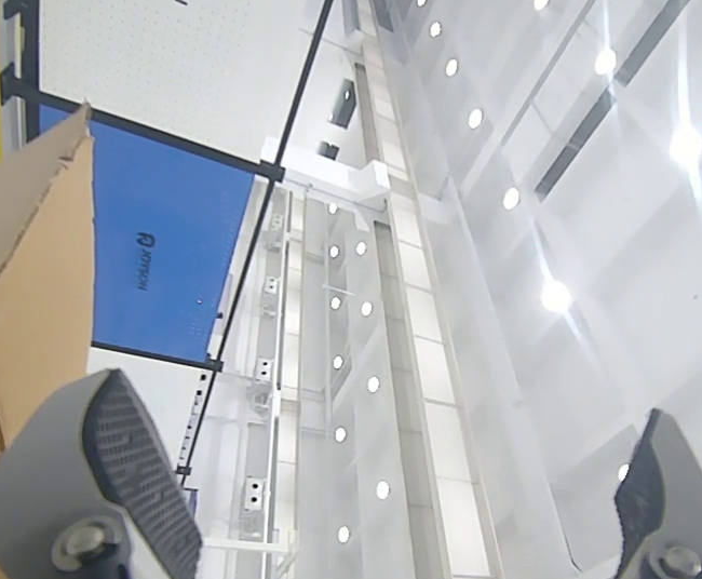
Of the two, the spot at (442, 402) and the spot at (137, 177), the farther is the spot at (442, 402).
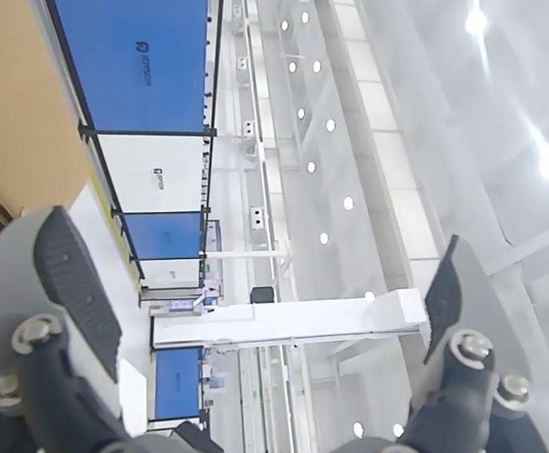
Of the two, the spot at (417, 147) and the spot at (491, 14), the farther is the spot at (417, 147).
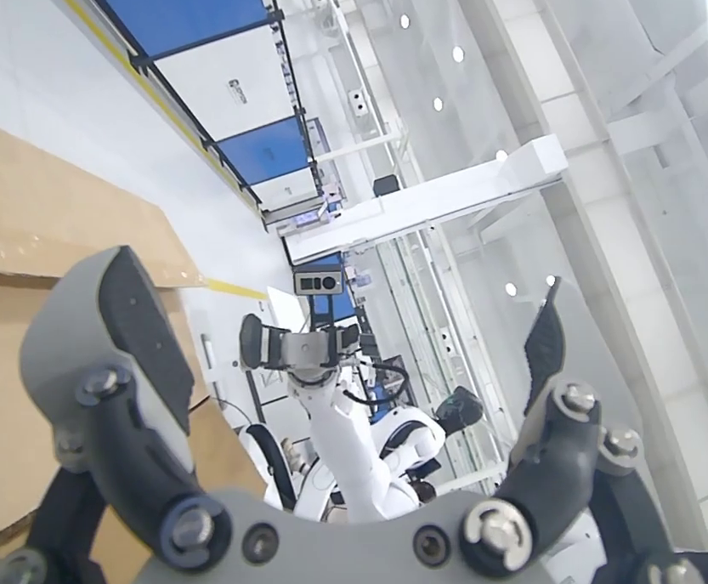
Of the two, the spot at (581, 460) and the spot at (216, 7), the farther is the spot at (216, 7).
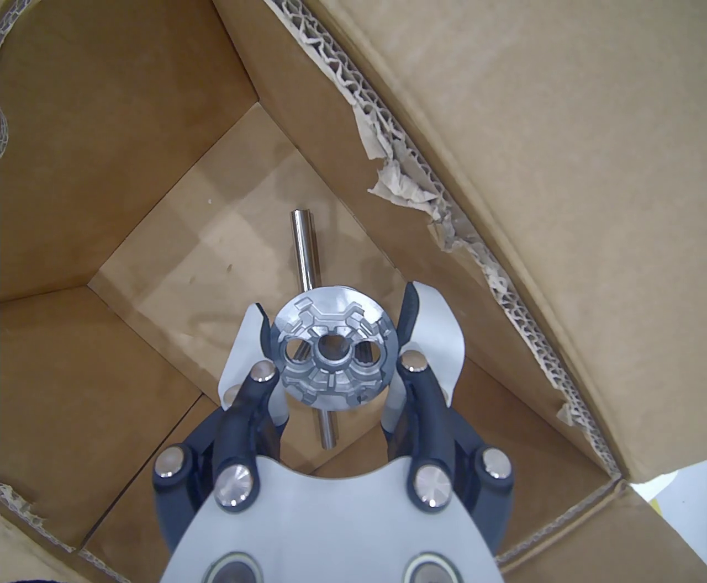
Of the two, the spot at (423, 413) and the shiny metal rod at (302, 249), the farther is the shiny metal rod at (302, 249).
